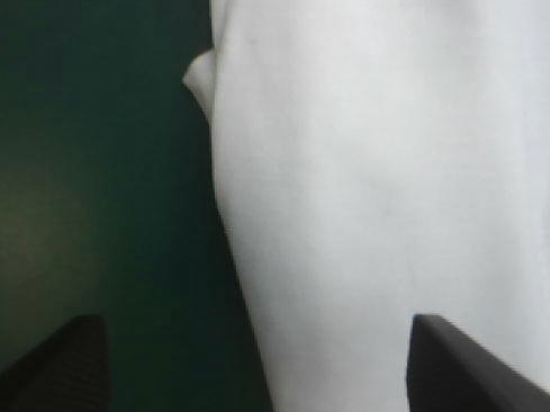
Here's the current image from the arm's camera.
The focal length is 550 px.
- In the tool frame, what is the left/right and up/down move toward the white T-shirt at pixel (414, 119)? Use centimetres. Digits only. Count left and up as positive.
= [-4.6, 3.8]
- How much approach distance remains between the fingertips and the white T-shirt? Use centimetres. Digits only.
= 6.2
